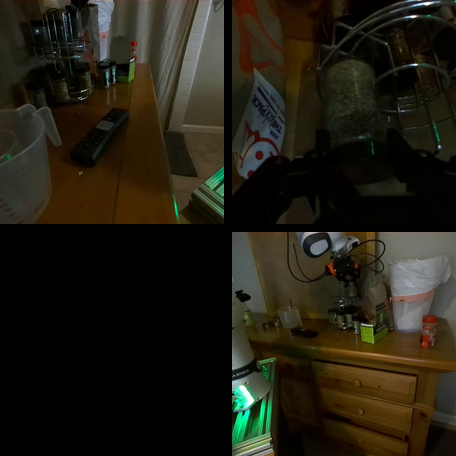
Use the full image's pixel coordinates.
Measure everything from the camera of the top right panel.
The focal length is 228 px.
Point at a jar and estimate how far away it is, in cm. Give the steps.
Position in the image: (352, 96)
Opposite edges: (324, 103), (375, 100)
Apparent size = √((375 − 324)² + (103 − 100)²) = 51 px
Actual size ≈ 3.8 cm
Distance from the camera = focal length × actual size / apparent size = 228 × 3.8 / 51 = 17.0 cm
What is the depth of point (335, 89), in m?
0.173
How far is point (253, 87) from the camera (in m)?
0.184
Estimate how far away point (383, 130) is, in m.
0.154
